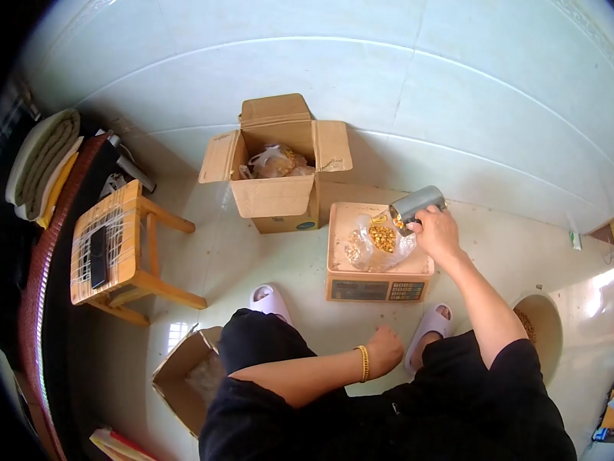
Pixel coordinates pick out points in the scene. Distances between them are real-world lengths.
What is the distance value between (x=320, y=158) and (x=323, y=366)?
0.465 metres

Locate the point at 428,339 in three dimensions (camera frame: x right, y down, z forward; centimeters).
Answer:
(37.5, 34.4, 61.8)

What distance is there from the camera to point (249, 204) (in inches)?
22.44

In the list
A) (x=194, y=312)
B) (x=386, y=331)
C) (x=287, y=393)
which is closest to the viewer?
(x=287, y=393)

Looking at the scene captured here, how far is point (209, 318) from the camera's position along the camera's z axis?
29.74 inches

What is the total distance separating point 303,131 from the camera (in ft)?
2.155

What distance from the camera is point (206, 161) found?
602 mm

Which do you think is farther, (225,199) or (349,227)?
(225,199)

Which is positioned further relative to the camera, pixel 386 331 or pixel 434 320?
pixel 434 320

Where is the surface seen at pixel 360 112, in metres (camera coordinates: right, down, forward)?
(0.140, -0.326, 0.585)

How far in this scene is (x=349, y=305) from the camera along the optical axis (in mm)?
738

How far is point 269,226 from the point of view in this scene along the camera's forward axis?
806mm

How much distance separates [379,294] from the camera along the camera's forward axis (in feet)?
2.304

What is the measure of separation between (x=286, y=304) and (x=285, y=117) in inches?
22.94

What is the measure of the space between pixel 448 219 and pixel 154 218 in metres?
0.795

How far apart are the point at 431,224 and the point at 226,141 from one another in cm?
57.8

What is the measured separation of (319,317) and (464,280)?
0.505m

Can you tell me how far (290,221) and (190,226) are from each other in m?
0.404

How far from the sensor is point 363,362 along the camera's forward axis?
301 mm

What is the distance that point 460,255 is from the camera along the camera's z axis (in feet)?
1.080

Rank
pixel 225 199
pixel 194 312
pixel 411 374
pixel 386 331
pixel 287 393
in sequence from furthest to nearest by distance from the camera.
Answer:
pixel 225 199 → pixel 194 312 → pixel 411 374 → pixel 386 331 → pixel 287 393

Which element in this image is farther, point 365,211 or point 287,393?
point 365,211

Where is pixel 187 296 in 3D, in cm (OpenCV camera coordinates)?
(-39.6, 20.8, 68.4)
